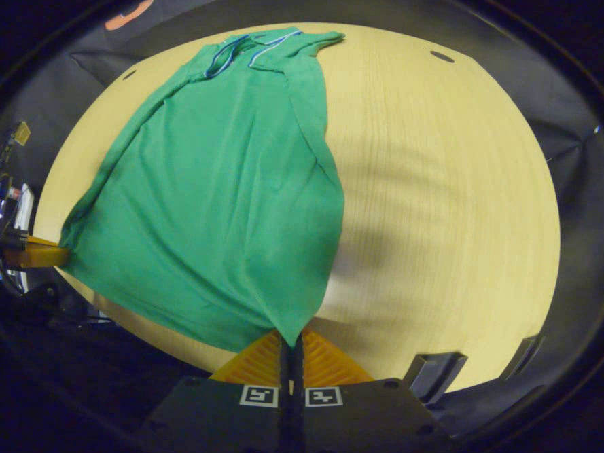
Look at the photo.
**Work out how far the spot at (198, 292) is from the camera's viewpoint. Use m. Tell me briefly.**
From the lens, the spot at (198, 292) is about 0.158 m away.

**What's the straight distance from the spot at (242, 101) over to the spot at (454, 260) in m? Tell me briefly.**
The distance from the spot at (242, 101) to the spot at (454, 260) is 0.280 m.

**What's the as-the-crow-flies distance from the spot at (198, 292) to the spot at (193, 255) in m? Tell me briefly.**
The straight-line distance between the spot at (198, 292) and the spot at (193, 255) is 0.036 m.

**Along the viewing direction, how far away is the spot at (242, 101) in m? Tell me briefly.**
The depth of the spot at (242, 101) is 0.205 m.

